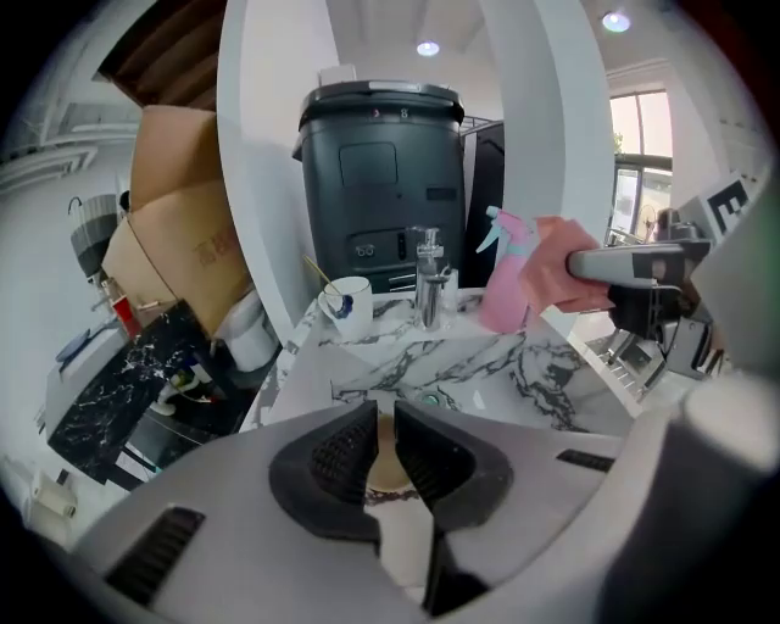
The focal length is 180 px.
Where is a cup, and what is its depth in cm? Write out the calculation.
Location: (354, 323)
Edges: (345, 278), (345, 338)
Size in pixels = 338 - 278 = 60 px
Physical size ≈ 10.5 cm
Depth = focal length * physical size / size in pixels = 180 * 10.5 / 60 = 31.5 cm
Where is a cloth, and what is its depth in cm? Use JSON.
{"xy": [549, 284], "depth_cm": 14.5}
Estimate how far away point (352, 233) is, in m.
0.527
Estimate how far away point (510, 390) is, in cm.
33.0
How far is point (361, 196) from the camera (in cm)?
47.6
